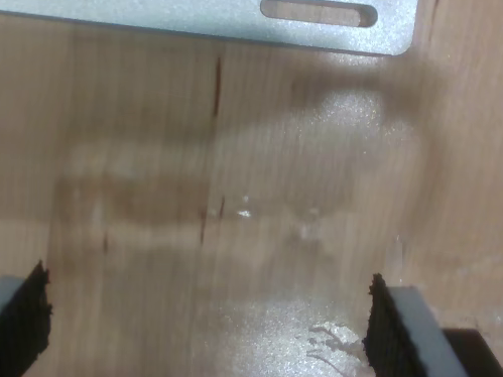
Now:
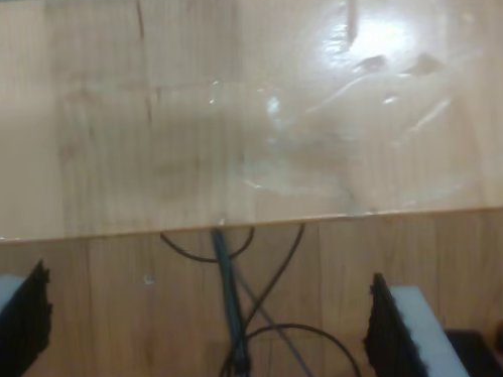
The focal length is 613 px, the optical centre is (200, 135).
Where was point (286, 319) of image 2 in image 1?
hidden
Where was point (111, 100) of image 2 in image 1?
[146, 201]
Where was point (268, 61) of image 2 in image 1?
[399, 192]
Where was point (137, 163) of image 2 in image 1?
[166, 303]
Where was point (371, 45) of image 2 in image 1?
out of view
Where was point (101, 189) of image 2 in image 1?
[102, 330]
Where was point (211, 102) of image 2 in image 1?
[300, 235]
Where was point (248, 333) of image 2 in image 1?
hidden
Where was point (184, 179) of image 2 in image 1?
[233, 341]
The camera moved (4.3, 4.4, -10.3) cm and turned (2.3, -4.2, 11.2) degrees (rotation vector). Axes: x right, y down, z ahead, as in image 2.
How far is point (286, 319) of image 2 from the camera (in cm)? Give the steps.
Match in image 1: hidden, so can't triangulate
Depth ≈ 112.4 cm
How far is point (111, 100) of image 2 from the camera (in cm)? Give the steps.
Match in image 1: (146, 201)
Lens distortion: small
Without the rotation = (146, 201) rotated by (-2.3, 4.2, -11.2) degrees = (207, 231)
Disparity in y = 231 - 100 = 131 px
Pixels from centre = 231 - 135 = 96 px
Depth = (focal length × move down - pixels from centre × move ahead) / disparity = (613 × 4.4 - 96 × (-10.3)) / 131 = (2697.2 - (-988.8)) / 131 = 3686 / 131 = 28.1 cm
